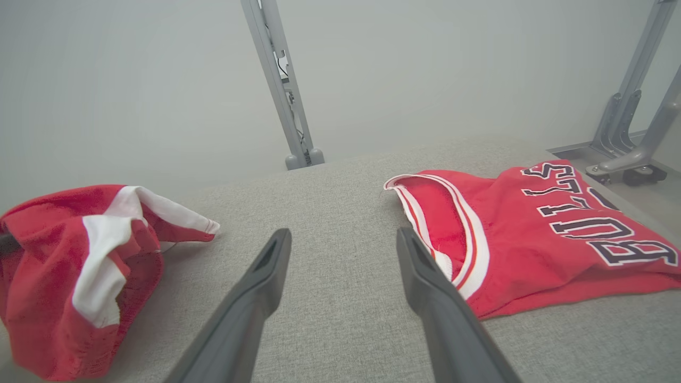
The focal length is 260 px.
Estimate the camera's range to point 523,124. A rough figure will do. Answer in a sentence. Point 523,124 has a depth from the camera of 795 mm.
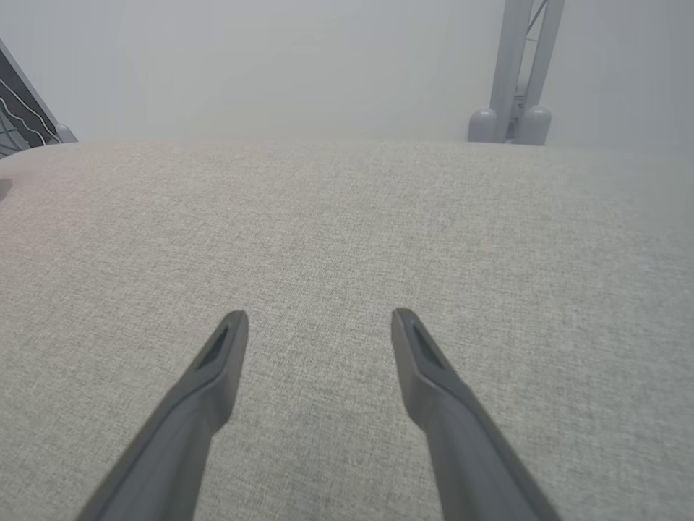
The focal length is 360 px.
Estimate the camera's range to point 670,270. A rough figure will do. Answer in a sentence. Point 670,270 has a depth from the camera of 171 mm.
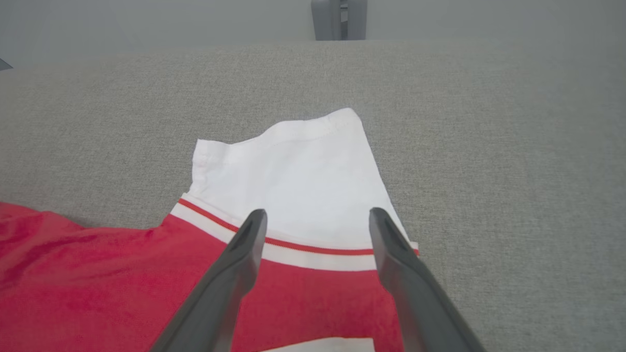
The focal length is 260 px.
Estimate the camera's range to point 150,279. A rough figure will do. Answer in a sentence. Point 150,279 has a depth from the camera of 154 mm.
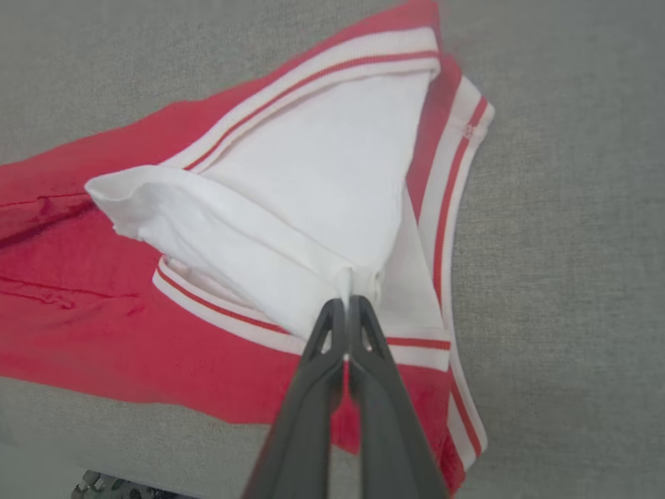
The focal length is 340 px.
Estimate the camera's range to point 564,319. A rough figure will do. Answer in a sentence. Point 564,319 has a depth from the camera of 129 mm.
